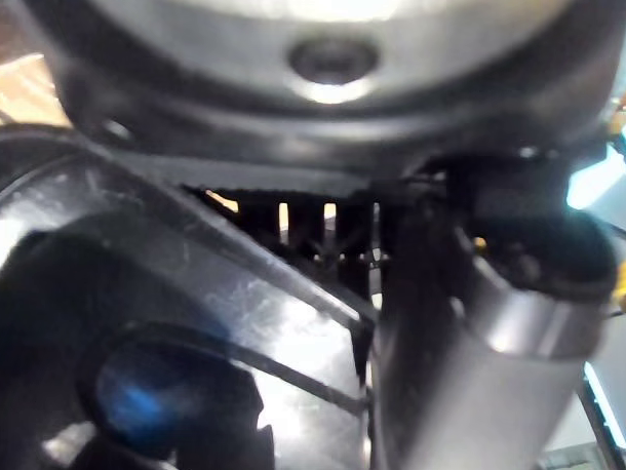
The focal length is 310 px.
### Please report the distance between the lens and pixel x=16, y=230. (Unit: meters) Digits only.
0.127

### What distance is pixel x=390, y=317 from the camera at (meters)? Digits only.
0.060

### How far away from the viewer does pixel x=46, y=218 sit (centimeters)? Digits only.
12.2

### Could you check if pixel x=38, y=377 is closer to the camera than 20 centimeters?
Yes.

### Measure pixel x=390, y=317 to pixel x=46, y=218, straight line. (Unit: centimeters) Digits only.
13.5

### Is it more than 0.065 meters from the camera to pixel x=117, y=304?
Yes.

